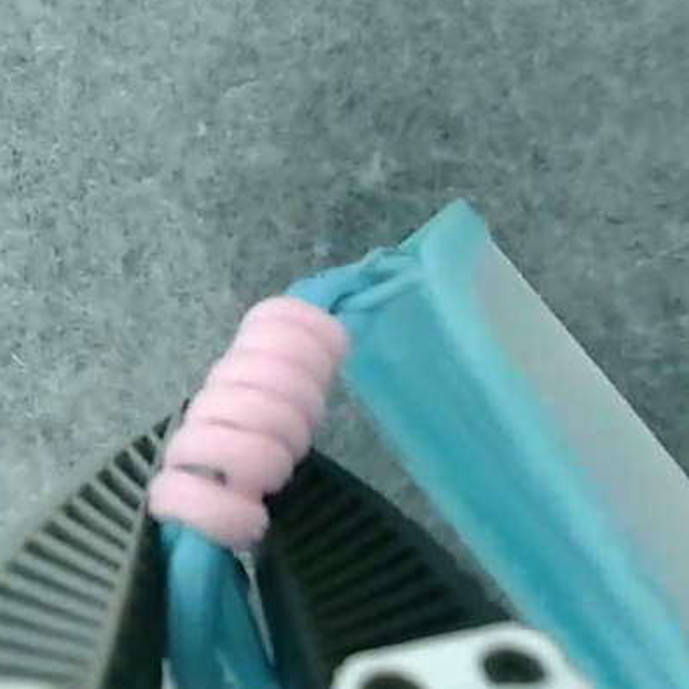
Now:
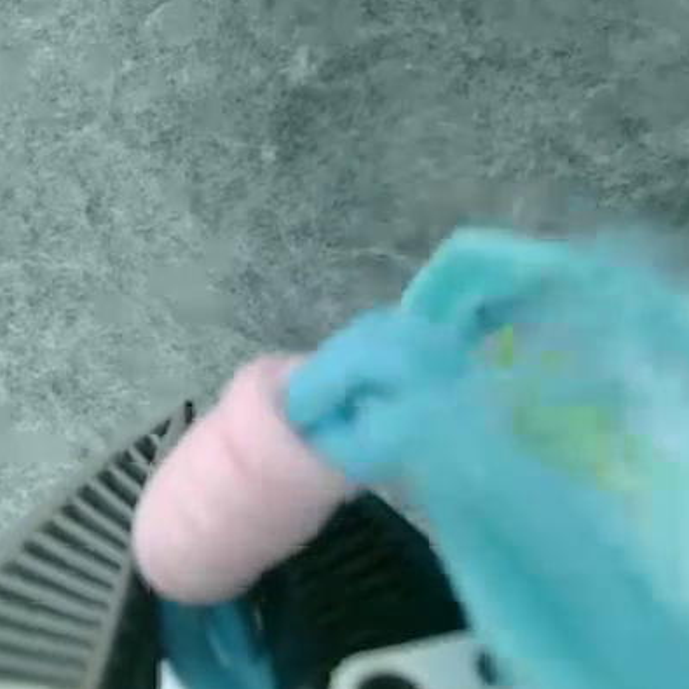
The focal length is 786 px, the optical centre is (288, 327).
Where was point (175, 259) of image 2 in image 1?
[203, 327]
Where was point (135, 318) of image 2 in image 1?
[147, 377]
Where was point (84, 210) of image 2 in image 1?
[123, 257]
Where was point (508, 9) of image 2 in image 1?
[577, 168]
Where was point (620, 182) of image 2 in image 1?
[652, 353]
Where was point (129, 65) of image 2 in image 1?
[205, 130]
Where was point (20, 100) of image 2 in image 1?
[87, 136]
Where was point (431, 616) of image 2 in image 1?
on the gripper
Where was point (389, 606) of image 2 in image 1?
on the gripper
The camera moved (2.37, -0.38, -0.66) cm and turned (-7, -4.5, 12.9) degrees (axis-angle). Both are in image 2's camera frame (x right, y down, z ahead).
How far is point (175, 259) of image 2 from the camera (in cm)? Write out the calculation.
Match in image 1: (203, 327)
Lens distortion: small
With the camera's turn undone = (203, 327) rotated by (7, 4.5, -12.9) degrees = (256, 244)
Parallax in x = 256 - 175 = 81 px
Pixels from centre = 256 - 288 = -32 px
Depth = (focal length * move right - pixels from centre * move ahead) / parallax = (786 * 2.37 - (-32) * (-0.66)) / 81 = (1862.82 - 21.12) / 81 = 1841.7 / 81 = 22.7 cm
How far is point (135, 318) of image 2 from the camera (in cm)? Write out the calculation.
Match in image 1: (147, 377)
Lens distortion: small
With the camera's turn undone = (147, 377) rotated by (7, 4.5, -12.9) degrees = (214, 305)
Parallax in x = 214 - 135 = 79 px
Pixels from centre = 214 - 288 = -74 px
Depth = (focal length * move right - pixels from centre * move ahead) / parallax = (786 * 2.37 - (-74) * (-0.66)) / 79 = (1862.82 - 48.84) / 79 = 1813.98 / 79 = 23.0 cm
